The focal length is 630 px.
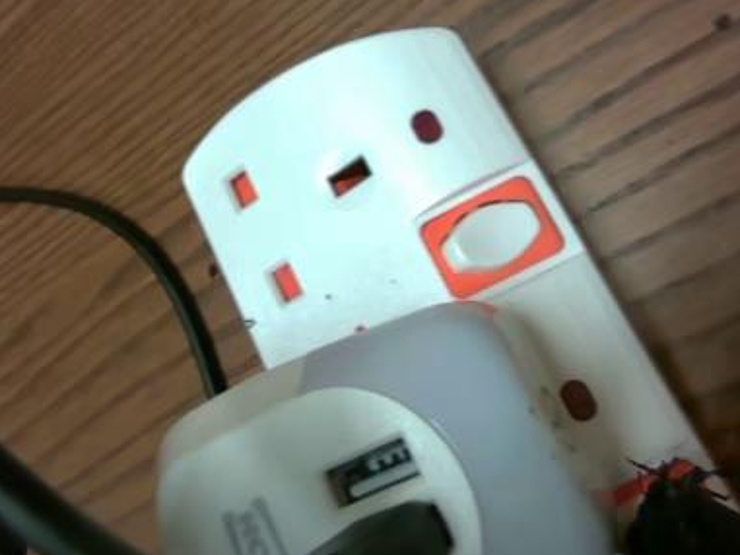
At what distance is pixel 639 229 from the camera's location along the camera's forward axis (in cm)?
12.6

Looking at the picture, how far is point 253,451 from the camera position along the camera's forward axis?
0.090 meters

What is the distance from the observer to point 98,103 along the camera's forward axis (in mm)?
181

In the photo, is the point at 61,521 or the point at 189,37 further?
the point at 189,37

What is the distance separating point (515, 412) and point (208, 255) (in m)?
0.108

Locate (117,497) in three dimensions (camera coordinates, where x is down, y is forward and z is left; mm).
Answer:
(64, 177, 73)

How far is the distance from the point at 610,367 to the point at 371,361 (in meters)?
0.045

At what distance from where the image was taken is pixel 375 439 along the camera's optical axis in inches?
3.24

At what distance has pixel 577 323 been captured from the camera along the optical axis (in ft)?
0.356

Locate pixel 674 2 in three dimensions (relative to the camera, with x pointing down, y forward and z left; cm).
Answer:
(-5.3, 12.4, -5.8)

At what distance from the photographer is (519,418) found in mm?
79

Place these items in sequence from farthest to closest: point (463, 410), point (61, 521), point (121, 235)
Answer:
point (121, 235) → point (463, 410) → point (61, 521)

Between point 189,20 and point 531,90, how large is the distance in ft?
0.310

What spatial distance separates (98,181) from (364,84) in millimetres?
100

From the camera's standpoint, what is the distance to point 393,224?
0.384ft

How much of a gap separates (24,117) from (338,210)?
0.131 metres

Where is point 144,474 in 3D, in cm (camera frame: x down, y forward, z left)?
(5.6, 17.4, 6.4)

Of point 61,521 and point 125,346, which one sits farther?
point 125,346

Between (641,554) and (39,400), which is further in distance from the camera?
(39,400)

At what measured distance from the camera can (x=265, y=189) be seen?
0.128m

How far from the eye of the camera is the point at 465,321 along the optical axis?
87 millimetres

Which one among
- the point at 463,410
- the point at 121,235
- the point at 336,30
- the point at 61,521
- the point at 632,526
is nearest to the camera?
the point at 61,521
